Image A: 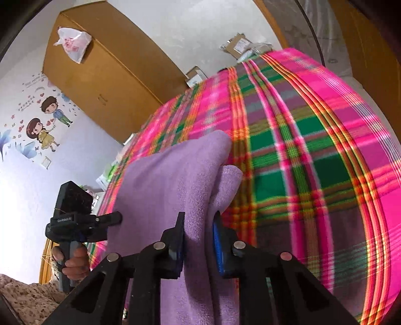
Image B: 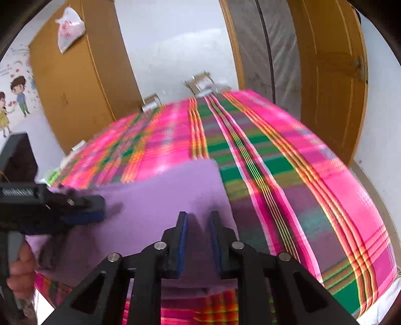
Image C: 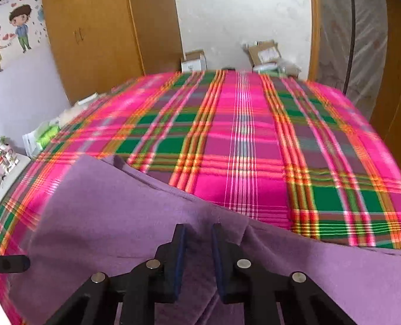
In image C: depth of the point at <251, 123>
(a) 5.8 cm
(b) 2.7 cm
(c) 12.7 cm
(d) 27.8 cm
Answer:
d
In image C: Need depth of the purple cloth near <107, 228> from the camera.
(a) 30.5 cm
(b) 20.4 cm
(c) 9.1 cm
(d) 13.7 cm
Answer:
d
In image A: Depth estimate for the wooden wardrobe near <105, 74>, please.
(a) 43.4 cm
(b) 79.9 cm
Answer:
b
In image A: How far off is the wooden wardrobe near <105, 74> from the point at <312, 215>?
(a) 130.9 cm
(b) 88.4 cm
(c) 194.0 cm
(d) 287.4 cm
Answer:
a
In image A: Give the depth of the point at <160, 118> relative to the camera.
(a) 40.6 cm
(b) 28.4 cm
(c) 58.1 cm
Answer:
c
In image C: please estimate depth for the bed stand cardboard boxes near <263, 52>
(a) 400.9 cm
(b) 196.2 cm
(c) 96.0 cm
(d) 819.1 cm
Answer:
c
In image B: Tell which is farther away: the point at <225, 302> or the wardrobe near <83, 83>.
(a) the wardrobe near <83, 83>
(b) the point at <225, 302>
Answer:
a
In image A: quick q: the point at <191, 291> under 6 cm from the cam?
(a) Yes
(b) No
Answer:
b
